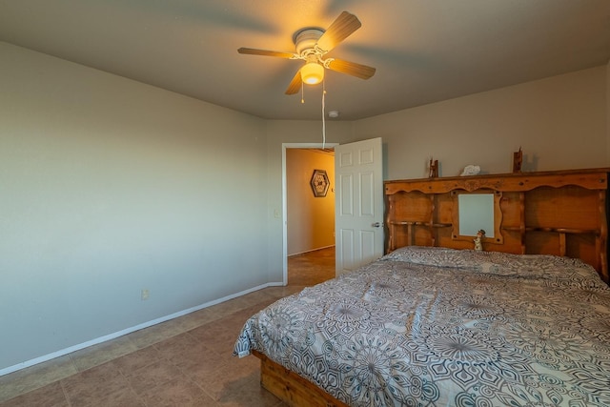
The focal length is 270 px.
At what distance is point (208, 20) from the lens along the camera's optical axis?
1.73 meters

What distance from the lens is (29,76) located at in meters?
2.08

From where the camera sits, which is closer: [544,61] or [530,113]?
[544,61]

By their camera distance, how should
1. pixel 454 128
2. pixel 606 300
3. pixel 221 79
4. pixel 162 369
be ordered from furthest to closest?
pixel 454 128, pixel 221 79, pixel 162 369, pixel 606 300

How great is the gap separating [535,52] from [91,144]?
3.79 metres

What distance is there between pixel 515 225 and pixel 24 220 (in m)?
4.29

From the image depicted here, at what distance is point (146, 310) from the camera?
8.95 feet

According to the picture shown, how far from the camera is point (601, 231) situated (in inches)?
87.7

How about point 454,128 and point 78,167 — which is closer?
point 78,167

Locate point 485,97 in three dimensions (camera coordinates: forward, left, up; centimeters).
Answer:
(293, -196, 115)

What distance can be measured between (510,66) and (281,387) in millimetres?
3113

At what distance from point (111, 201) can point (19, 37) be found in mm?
1321

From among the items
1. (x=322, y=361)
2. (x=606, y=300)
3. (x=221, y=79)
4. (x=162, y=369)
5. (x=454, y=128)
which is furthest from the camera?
(x=454, y=128)

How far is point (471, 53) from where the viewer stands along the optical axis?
2.16m

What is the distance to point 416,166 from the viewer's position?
344 cm

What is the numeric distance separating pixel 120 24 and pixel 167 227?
184 cm

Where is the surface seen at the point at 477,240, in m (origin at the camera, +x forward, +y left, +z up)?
(2.81, -1.80, -0.39)

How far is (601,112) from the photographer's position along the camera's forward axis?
2.37 meters

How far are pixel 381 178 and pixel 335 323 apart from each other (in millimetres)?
2392

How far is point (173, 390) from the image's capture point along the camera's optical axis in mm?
1801

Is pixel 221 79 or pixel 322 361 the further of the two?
pixel 221 79

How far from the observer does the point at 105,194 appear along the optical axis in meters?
2.46

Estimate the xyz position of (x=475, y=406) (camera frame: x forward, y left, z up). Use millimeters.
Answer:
(890, -560, -668)
